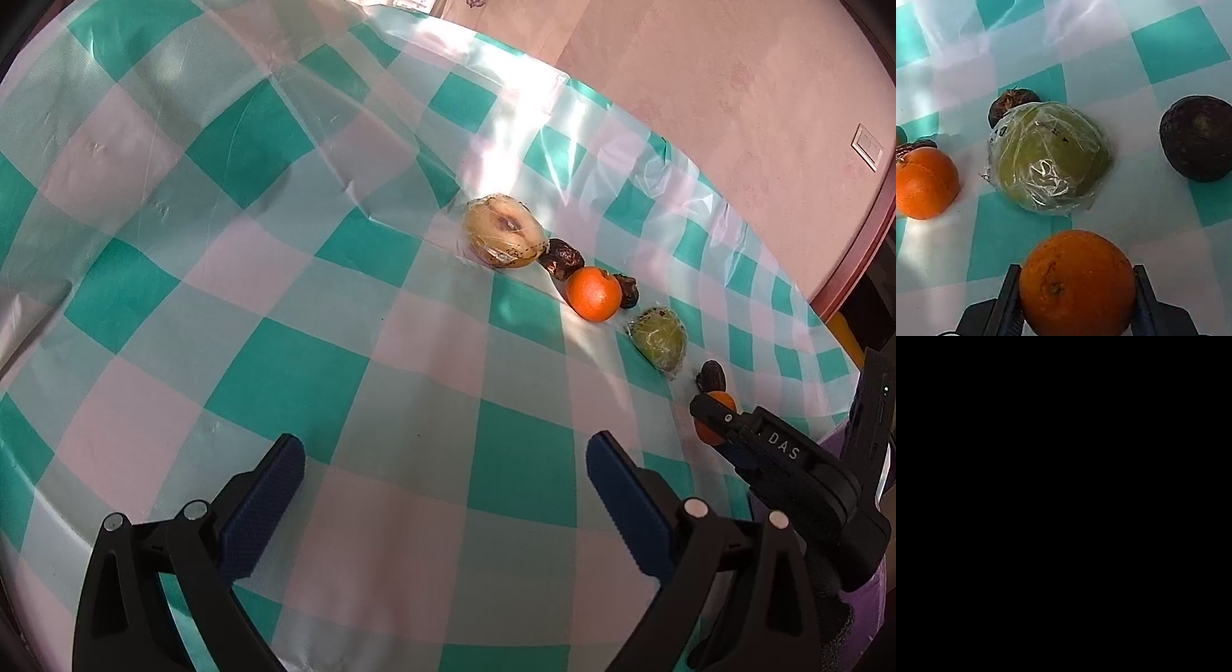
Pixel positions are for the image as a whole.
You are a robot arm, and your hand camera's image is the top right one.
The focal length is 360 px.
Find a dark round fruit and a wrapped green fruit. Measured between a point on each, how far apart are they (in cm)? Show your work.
Dark round fruit: at (1200, 138), depth: about 14.6 cm
Wrapped green fruit: at (1050, 157), depth: about 16.3 cm
Difference across the image: about 6.5 cm
Depth difference = 16.3 - 14.6 = 1.7 cm
Distance = sqrt(difference across the image^2 + depth difference^2) = sqrt(6.5^2 + 1.7^2) = 6.7 cm
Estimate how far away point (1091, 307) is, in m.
0.095
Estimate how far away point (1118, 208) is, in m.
0.164
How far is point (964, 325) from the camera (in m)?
0.087
